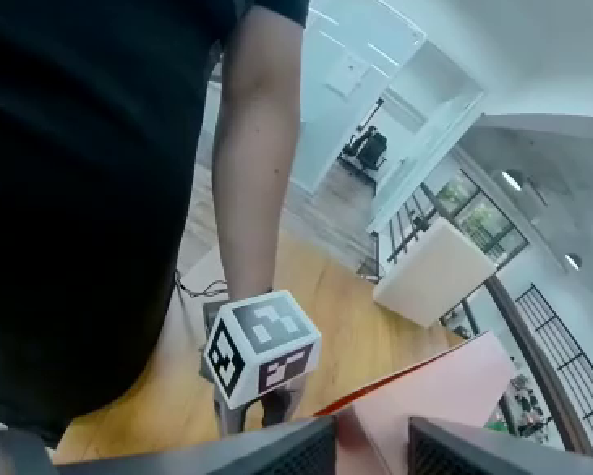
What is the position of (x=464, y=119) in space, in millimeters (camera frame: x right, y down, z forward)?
(1811, -1504, 2389)

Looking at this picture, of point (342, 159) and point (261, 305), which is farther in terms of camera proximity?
point (342, 159)

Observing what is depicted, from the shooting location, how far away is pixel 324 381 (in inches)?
16.78

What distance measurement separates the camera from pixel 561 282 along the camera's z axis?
4.344m

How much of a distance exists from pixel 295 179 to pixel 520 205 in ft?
17.024

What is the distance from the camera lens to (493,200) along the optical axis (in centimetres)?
512.9

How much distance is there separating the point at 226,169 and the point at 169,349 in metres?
0.324

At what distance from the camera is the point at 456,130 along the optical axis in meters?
2.467

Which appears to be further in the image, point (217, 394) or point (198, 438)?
point (198, 438)

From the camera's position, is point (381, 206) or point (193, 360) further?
point (381, 206)

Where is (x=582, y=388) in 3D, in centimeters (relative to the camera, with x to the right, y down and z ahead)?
(620.8, 310.5, 229.9)

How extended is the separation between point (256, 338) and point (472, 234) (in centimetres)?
766.2

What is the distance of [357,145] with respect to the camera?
5.497 m

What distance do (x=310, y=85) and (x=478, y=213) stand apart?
18.681 feet

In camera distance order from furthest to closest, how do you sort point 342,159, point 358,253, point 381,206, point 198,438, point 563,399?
point 342,159, point 381,206, point 358,253, point 563,399, point 198,438

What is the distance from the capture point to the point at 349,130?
289.9 centimetres

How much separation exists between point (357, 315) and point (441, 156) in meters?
2.818

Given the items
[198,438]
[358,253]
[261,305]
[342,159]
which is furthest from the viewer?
[342,159]

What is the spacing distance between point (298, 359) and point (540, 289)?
8.798 meters

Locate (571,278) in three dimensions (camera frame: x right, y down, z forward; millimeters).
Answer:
(7633, 689, 4109)

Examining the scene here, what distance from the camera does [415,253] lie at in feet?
2.011

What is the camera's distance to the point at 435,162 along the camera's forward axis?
2.698 metres

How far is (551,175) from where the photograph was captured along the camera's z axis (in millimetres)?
3732
